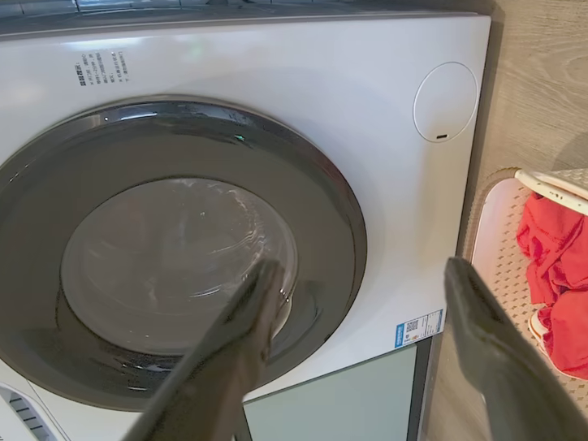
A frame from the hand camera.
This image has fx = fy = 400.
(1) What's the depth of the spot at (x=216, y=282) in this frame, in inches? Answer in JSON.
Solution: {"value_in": 24.8}
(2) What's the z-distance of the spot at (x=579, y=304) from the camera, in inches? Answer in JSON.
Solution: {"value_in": 15.6}
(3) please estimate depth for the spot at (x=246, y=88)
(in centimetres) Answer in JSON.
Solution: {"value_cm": 47.5}
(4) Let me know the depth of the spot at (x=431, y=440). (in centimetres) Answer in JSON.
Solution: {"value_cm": 107.6}
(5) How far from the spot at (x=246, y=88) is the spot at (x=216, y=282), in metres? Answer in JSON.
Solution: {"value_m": 0.296}
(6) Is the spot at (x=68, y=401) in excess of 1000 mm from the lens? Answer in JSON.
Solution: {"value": false}
